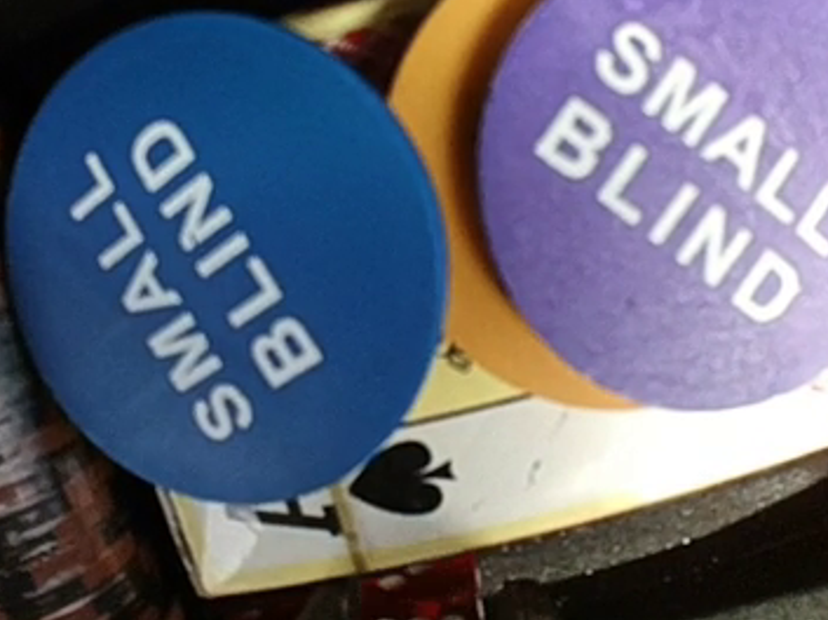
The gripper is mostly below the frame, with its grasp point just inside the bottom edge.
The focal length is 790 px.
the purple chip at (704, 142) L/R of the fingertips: right
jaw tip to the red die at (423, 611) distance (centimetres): 0.2
